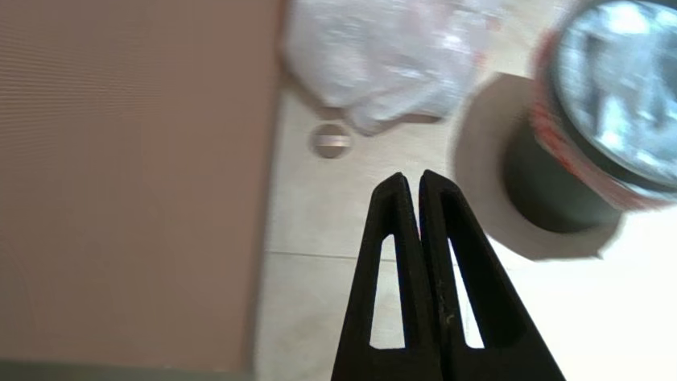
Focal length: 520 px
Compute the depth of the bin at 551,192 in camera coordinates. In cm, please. About 66.8 cm
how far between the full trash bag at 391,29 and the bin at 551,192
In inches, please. About 12.7 in
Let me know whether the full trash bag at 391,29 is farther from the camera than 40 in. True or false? False
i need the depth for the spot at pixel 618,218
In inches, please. About 30.7 in
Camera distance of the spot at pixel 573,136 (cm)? About 53.4 cm
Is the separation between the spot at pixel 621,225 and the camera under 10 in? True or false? False
